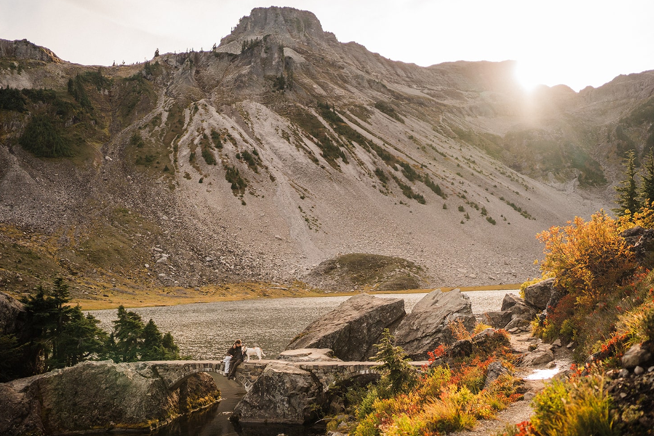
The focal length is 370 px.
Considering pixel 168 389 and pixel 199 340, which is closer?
pixel 168 389

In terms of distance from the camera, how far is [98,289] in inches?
2479

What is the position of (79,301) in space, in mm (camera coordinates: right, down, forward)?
(-37052, 12533, 57090)

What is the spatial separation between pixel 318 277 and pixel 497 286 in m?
37.5

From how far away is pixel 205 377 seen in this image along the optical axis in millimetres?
26229

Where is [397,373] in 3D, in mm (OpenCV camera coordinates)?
(3316, 7320, 17384)

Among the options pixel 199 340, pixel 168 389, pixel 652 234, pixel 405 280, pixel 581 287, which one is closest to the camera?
pixel 652 234

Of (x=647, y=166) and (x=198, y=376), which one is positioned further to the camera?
(x=647, y=166)

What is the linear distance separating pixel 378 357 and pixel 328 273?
6205 cm

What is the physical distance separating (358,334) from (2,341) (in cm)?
2141

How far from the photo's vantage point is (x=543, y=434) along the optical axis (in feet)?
25.8

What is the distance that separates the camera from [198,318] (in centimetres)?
4929

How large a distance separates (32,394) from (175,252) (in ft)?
193

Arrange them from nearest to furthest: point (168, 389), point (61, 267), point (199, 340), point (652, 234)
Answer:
1. point (652, 234)
2. point (168, 389)
3. point (199, 340)
4. point (61, 267)

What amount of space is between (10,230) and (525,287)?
85.7m

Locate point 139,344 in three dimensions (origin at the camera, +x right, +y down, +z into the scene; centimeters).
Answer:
(-1346, 910, 2723)

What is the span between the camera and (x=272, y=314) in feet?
170

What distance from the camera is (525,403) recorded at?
1146cm

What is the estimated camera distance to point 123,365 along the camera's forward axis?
76.7 ft

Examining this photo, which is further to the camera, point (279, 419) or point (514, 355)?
point (279, 419)

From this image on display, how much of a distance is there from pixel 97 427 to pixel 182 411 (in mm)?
4467

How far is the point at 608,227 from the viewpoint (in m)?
17.4

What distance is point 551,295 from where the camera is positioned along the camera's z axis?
870 inches
